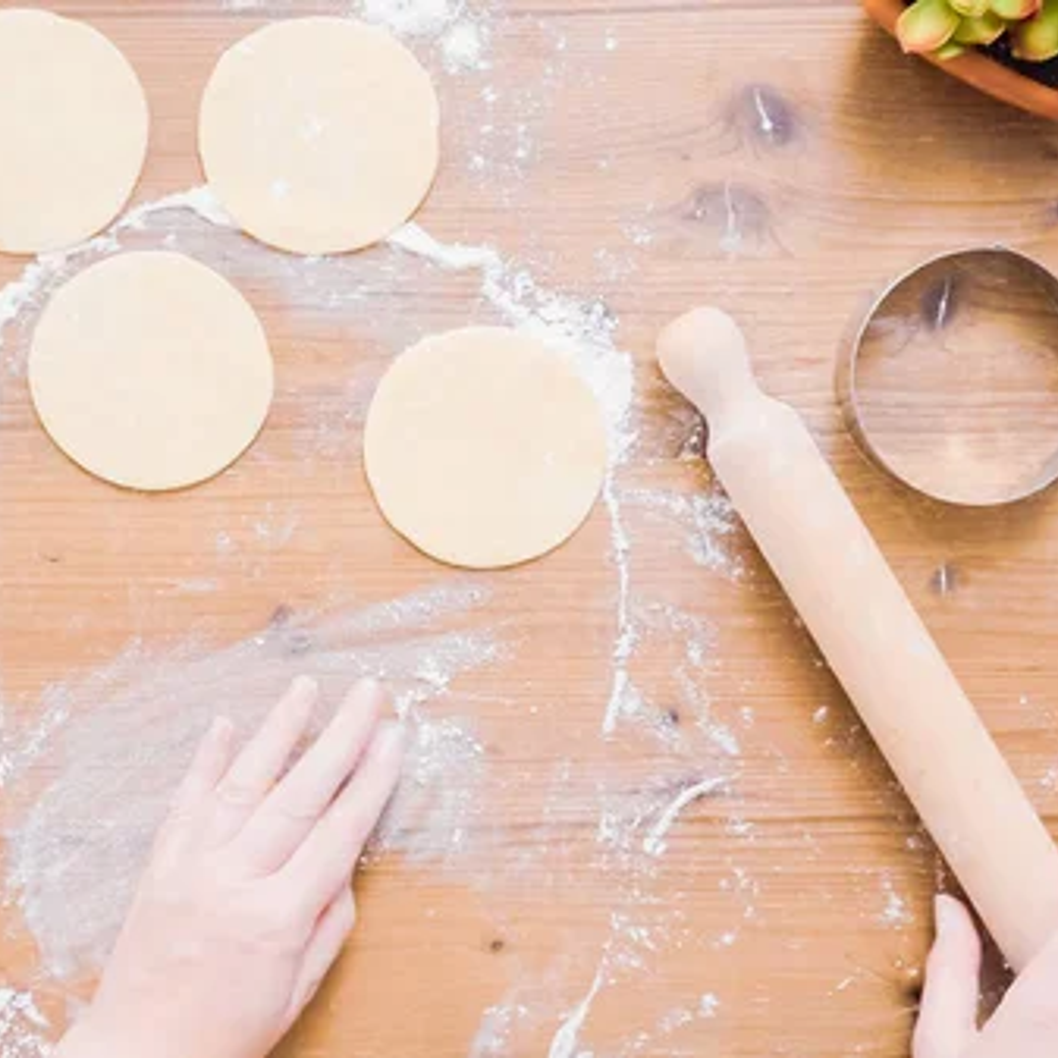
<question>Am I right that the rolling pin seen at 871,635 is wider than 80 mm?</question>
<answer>No</answer>
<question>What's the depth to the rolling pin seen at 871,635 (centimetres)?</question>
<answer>Somewhere near 91.0 cm.</answer>
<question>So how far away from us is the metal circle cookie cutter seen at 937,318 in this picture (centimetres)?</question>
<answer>It's about 96.4 cm away.</answer>
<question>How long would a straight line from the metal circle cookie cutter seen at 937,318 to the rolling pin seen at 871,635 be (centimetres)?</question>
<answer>It's about 14.7 cm.</answer>
